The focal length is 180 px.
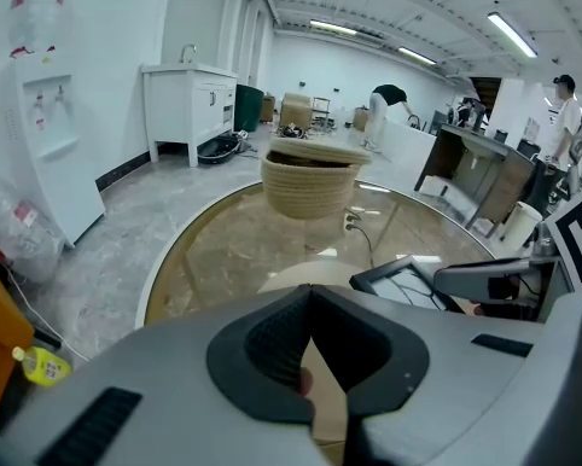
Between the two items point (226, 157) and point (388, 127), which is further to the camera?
point (388, 127)

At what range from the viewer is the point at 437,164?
1477mm

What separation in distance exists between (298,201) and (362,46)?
6186mm

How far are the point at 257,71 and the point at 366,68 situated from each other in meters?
3.17

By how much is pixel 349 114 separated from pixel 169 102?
5.16 m

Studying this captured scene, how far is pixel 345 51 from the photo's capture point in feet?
11.14

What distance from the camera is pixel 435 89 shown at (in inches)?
143.98

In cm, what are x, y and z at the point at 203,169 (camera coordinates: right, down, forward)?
(-73.1, -49.9, 137.7)

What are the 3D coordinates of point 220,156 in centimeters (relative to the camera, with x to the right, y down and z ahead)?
(-60.6, -62.5, 140.2)

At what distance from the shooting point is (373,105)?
2388 millimetres

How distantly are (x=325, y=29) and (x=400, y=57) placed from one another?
7.790 ft

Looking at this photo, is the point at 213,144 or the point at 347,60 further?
the point at 347,60

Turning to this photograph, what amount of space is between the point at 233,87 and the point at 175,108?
92.0 centimetres

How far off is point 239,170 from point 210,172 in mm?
237

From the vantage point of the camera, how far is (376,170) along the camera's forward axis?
6.547ft

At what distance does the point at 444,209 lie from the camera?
1466 mm

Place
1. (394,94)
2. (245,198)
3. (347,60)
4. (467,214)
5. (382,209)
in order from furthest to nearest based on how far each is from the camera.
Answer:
1. (347,60)
2. (394,94)
3. (467,214)
4. (382,209)
5. (245,198)

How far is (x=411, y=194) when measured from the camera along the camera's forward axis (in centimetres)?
158.7

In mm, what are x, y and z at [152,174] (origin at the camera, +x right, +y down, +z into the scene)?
(-1103, -416, 1222)

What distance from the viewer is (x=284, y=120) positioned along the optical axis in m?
3.09

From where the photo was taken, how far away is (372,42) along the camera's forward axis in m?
3.06

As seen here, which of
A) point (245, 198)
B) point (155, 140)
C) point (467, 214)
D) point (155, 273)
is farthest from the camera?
point (467, 214)
